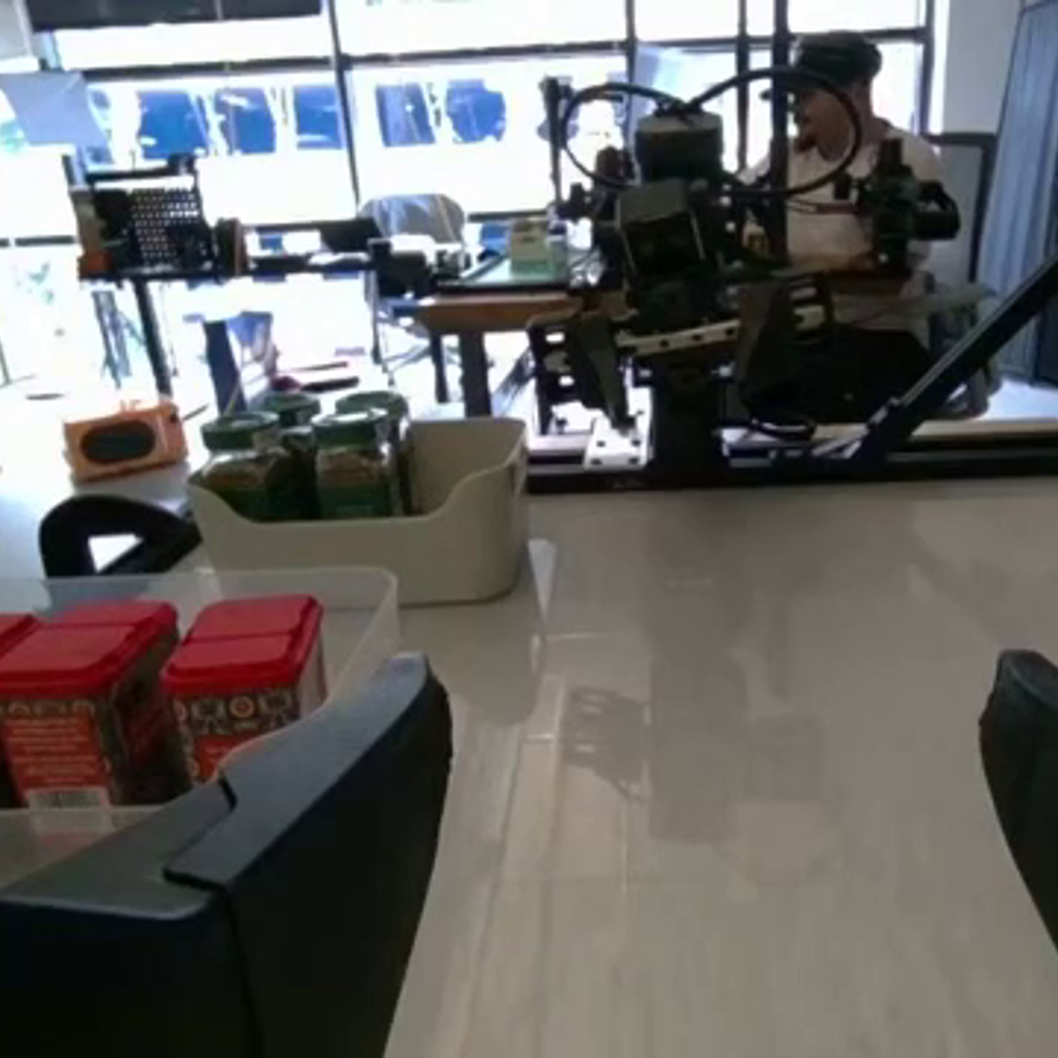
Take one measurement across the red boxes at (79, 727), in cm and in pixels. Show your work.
True size ≈ 6.5 cm
Edges: (74, 612), (82, 791)
Size in the image = √((82 − 74)² + (791 − 612)²) = 179 px
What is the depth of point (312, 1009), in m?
0.070
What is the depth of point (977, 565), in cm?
47.1
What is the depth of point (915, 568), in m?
0.471
